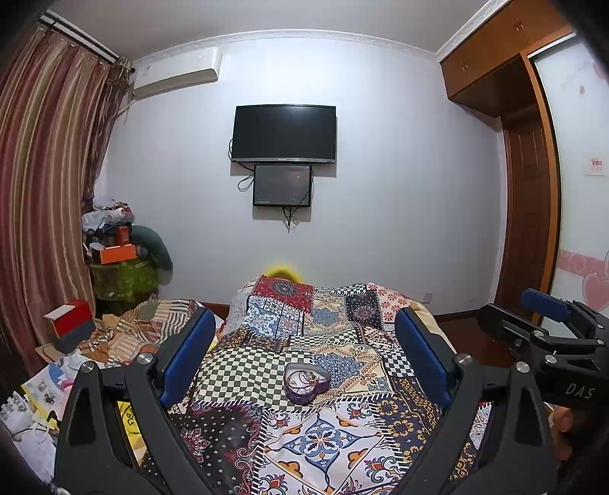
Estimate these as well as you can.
the smaller dark screen at x=282, y=186, width
Use millimeters. Number only.
386
What is the distance between the black television at x=284, y=132 and the smaller dark screen at x=282, y=186, measured point to point, in millimeters? Number only.
383
I'm wondering how far the patchwork quilt at x=316, y=438 is from the small purple heart-shaped box at x=306, y=382. Use millimeters. Number only.
165
